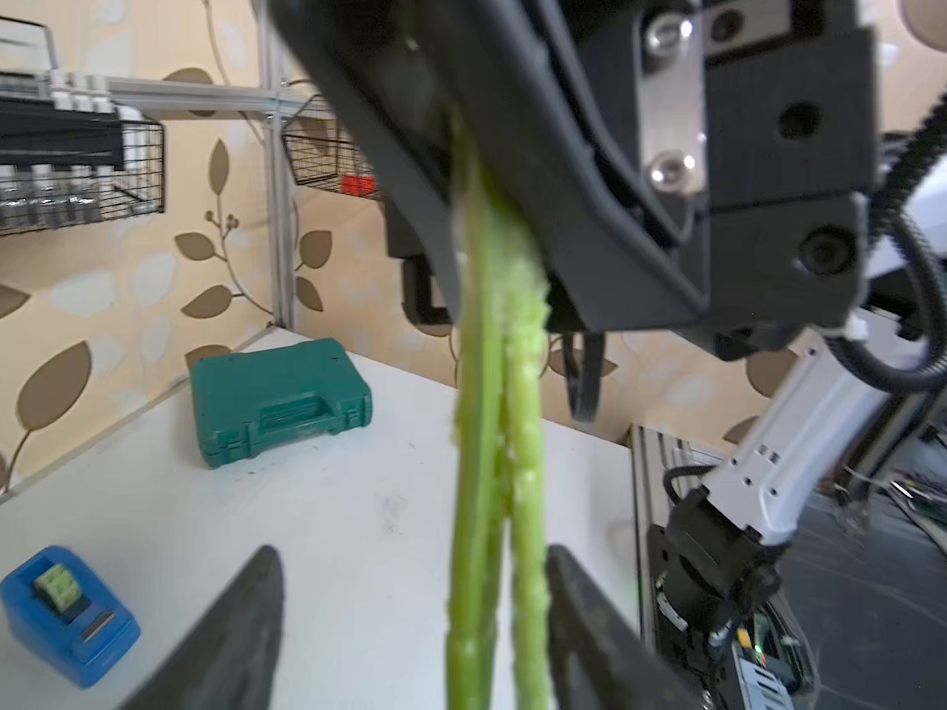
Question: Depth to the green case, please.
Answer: The estimated depth of the green case from the camera is 61.5 centimetres.

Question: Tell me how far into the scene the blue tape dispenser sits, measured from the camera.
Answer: The range from the camera to the blue tape dispenser is 37.1 centimetres.

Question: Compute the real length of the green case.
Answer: The estimate for the length of the green case is 23.9 centimetres.

